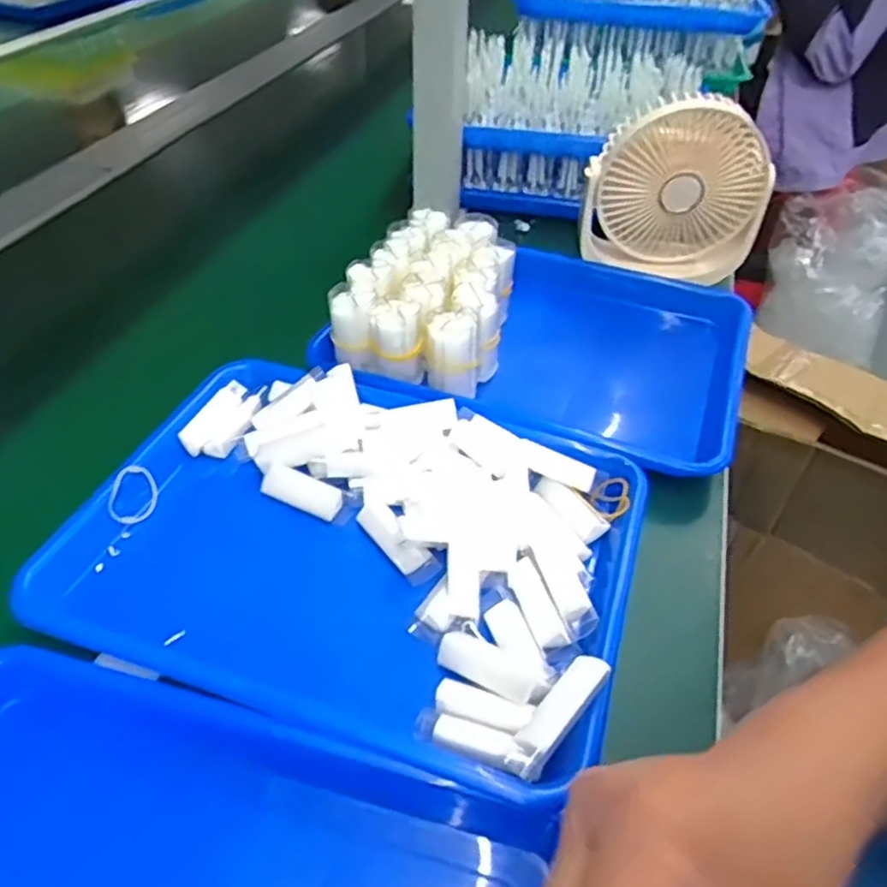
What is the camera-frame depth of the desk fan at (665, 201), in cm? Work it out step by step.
Edge pixels: (586, 186), (774, 186)
Actual size parallel to the image plane ≈ 17.3 cm
Size in the image = 774 - 586 = 188 px
Focal length ≈ 680 px
Depth = focal length × actual size / size in the image = 680 × 17.3 / 188 = 62.6 cm
